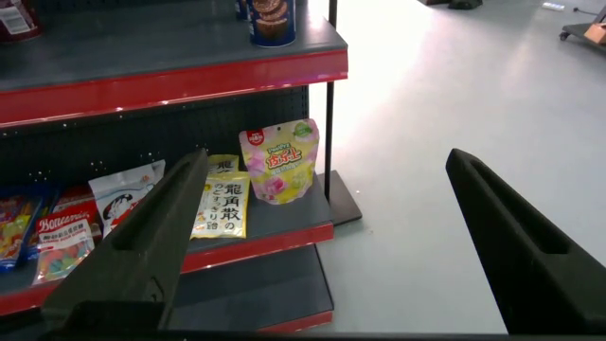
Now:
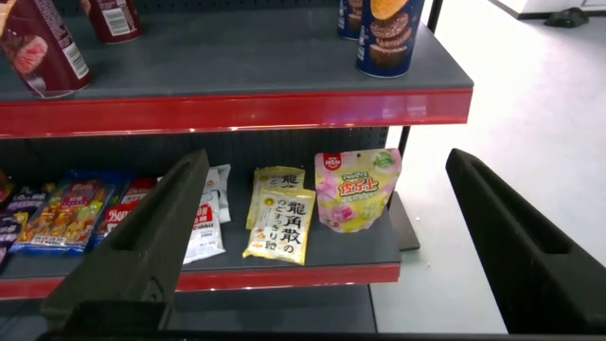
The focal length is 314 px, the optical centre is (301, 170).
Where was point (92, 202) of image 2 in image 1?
[17, 217]
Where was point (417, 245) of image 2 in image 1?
[359, 215]
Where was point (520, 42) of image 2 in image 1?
[429, 25]
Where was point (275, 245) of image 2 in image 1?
[216, 225]
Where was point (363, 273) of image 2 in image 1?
[300, 236]
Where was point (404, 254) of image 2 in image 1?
[349, 224]
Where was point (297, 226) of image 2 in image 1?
[236, 205]
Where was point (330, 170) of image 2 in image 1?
[255, 146]
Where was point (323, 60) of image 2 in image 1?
[222, 39]
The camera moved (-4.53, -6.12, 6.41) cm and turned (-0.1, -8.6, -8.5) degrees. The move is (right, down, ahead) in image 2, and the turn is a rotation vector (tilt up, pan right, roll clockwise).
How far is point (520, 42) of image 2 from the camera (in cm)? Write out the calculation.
Same point in image 1: (429, 25)
Lens distortion: small
Without the rotation = (429, 25) rotated by (0.1, 8.6, 8.5) degrees = (511, 38)
Shift in x = 511 - 520 = -9 px, too small to triangulate
Depth by eye ≈ 273.9 cm
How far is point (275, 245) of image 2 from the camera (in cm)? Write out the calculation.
Same point in image 1: (216, 225)
Lens distortion: small
Without the rotation = (216, 225) rotated by (0.1, 8.6, 8.5) degrees = (258, 213)
Shift in y = 213 - 245 = -32 px
Pixels from centre = 213 - 170 = 43 px
Depth = (focal length * move down - pixels from centre * move ahead) / shift = (314 * (-6.12) - 43 * 6.41) / (-32) = (-1921.68 - 275.63) / (-32) = -2197.31 / (-32) = 68.7 cm
